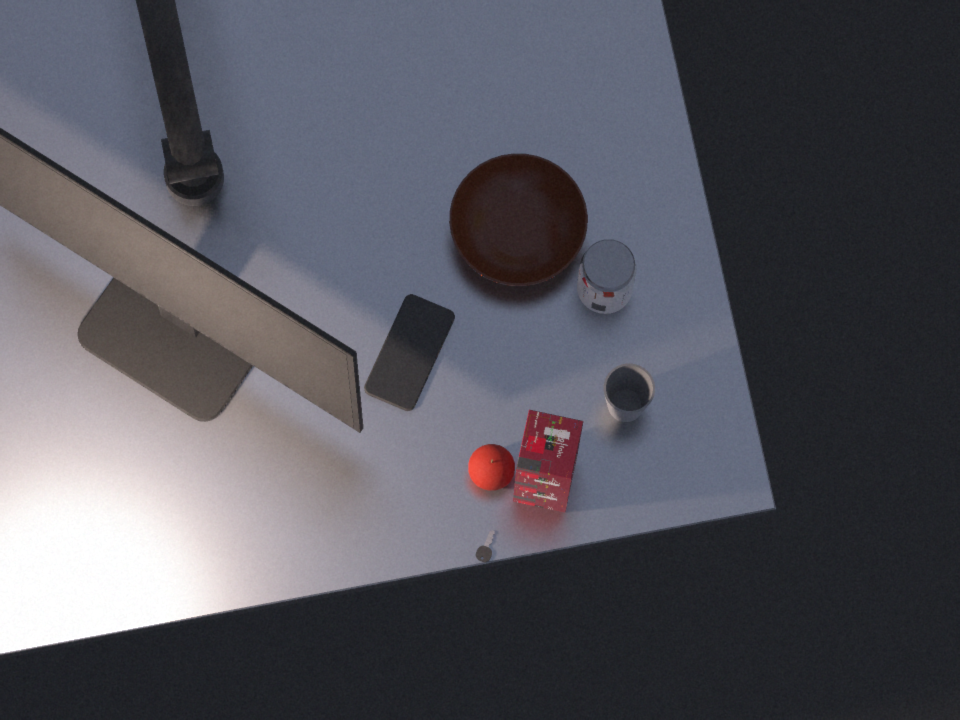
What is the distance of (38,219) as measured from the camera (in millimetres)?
4023

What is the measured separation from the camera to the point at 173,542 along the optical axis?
408.4 cm

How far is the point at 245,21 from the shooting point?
427.5 centimetres

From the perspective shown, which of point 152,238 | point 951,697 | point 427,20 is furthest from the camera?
point 951,697

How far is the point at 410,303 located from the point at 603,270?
10.56 inches

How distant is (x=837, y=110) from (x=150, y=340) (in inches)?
54.13

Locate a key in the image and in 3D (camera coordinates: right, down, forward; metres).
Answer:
(485, 549), at (0.007, 0.244, 4.084)

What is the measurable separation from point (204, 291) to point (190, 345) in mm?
331

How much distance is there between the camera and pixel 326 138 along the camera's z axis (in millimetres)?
4233

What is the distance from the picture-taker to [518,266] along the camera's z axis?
418.3 cm

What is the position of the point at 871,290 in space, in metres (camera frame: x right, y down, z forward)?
(0.609, -0.108, 4.941)

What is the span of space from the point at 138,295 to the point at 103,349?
0.280 ft

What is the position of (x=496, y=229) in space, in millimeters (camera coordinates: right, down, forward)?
(22, -172, 4198)

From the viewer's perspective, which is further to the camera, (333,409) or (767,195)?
(767,195)

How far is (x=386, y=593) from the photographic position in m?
4.804

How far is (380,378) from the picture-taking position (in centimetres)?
413.7

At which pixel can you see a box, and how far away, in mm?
(547, 460), 3924 mm

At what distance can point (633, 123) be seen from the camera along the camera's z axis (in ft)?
13.924

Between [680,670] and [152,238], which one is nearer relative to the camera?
[152,238]
